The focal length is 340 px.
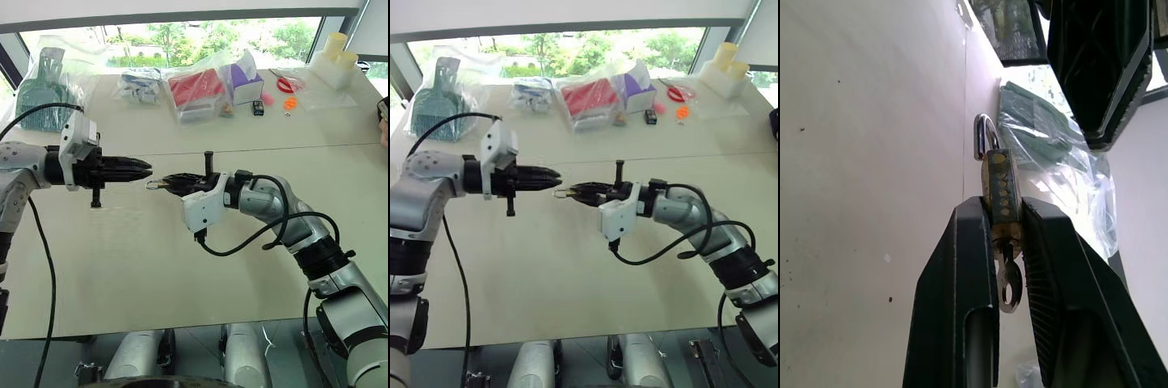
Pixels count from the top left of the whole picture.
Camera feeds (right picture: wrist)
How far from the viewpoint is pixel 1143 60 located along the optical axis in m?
0.094

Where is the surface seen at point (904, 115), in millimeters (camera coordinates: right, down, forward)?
(-60, -68, 288)

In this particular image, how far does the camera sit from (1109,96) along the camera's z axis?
0.320ft

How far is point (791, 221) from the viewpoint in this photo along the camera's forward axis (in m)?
0.161

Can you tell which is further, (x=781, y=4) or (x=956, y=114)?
(x=956, y=114)

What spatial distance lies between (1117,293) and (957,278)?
0.030 meters

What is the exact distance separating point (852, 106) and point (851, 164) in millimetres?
45

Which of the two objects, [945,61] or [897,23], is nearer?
[897,23]

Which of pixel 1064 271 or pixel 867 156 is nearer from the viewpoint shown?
pixel 1064 271

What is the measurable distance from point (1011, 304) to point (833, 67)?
205 millimetres

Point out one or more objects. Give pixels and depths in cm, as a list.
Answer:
- small silvery key [1007,284]: 8.5 cm
- silvery shackle [981,130]: 12.0 cm
- brass padlock [999,189]: 9.8 cm

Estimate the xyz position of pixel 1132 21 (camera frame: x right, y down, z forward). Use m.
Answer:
(0.042, -0.046, 0.090)

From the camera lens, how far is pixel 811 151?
0.184 meters

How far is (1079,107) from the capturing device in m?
0.107

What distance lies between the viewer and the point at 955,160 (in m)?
0.355

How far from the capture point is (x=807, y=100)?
192mm

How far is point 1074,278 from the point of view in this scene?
0.209ft

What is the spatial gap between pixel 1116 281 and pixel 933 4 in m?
0.476
